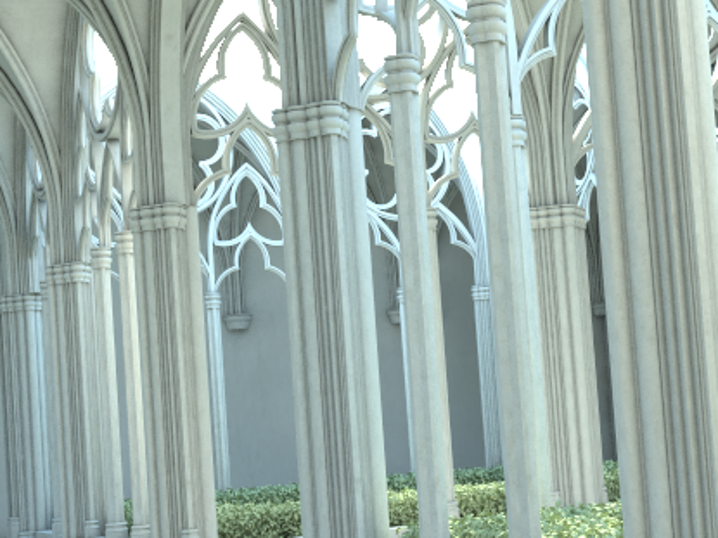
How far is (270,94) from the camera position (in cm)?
2771

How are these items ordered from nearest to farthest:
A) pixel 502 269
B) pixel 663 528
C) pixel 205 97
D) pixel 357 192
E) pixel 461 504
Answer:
pixel 663 528 → pixel 502 269 → pixel 357 192 → pixel 461 504 → pixel 205 97

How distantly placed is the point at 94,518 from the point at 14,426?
393cm

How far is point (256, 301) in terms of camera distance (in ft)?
97.1

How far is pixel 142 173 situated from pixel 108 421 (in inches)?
149

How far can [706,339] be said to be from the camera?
700 centimetres

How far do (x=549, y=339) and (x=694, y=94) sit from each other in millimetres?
10321

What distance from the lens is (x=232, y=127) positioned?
16490 millimetres

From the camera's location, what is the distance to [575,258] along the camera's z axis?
1742 cm

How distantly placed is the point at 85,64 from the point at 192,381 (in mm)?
5318

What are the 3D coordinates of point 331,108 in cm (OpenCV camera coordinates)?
(-19, -118, 1146)

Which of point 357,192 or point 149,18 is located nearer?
point 357,192

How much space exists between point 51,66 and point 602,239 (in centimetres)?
1377

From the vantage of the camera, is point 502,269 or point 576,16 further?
point 576,16

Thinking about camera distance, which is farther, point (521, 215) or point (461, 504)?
point (461, 504)

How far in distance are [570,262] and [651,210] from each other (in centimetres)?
1029

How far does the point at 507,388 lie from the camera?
8.79m

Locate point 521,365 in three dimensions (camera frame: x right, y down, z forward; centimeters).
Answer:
(94, 56, 878)

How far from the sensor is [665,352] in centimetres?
711

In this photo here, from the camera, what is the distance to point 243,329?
1158 inches

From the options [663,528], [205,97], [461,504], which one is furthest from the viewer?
[205,97]

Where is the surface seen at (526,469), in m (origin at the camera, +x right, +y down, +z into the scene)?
(0.96, 1.15, 8.71)

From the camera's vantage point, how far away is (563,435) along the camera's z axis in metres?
17.3
